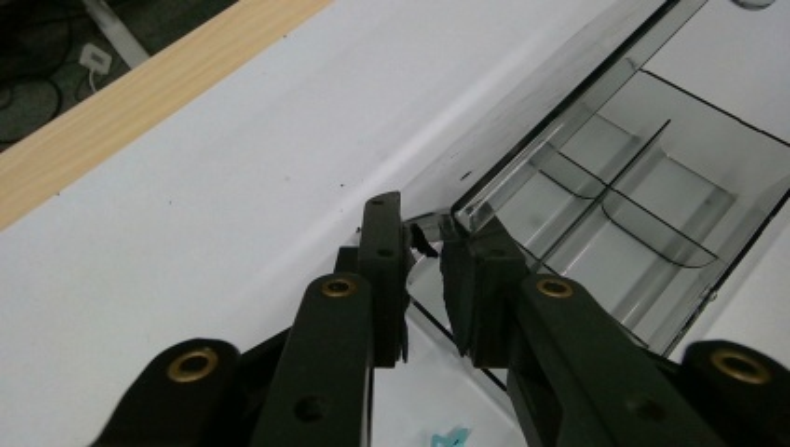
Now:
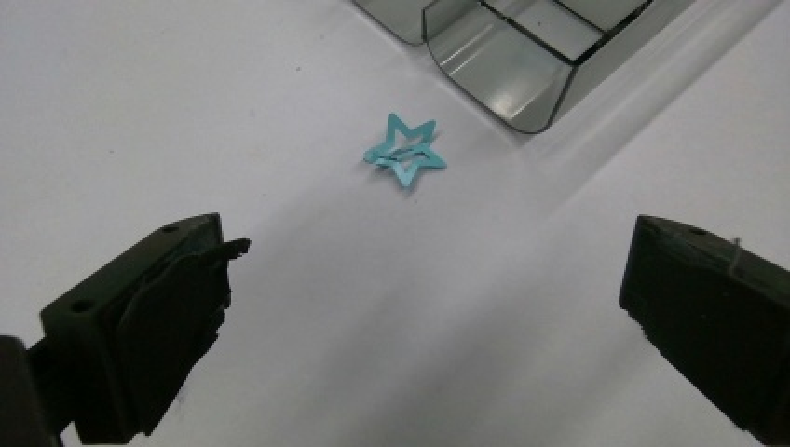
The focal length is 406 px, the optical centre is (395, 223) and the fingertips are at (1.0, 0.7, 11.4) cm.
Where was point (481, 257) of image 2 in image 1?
out of view
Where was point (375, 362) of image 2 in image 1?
out of view
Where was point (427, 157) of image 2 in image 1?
out of view
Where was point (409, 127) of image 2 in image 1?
[443, 436]
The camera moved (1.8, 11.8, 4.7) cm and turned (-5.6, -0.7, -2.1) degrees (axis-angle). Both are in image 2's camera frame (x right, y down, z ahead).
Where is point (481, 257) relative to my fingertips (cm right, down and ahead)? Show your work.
Same point in image 1: out of view, so can't triangulate
Depth ~ 13.9 cm
Right of the camera = (x - centre x) * depth / focal length = (481 - 395) * 13.9 / 406 = 2.9 cm
Down from the camera = (y - centre y) * depth / focal length = (257 - 223) * 13.9 / 406 = 1.2 cm
From the fingertips = (right, down, depth) - fingertips = (2.9, 1.2, 13.9) - (1.0, 0.7, 11.4) = (1.9, 0.5, 2.5) cm
Would the fingertips close on that exact spot? no
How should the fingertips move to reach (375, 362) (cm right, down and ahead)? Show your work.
Same point in image 1: out of view, so can't triangulate
Depth ~ 13.0 cm
Right of the camera = (x - centre x) * depth / focal length = (375 - 395) * 13.0 / 406 = -0.6 cm
Down from the camera = (y - centre y) * depth / focal length = (362 - 223) * 13.0 / 406 = 4.5 cm
From the fingertips = (right, down, depth) - fingertips = (-0.6, 4.5, 13.0) - (1.0, 0.7, 11.4) = (-1.6, 3.8, 1.6) cm
Would the fingertips close on that exact spot? no
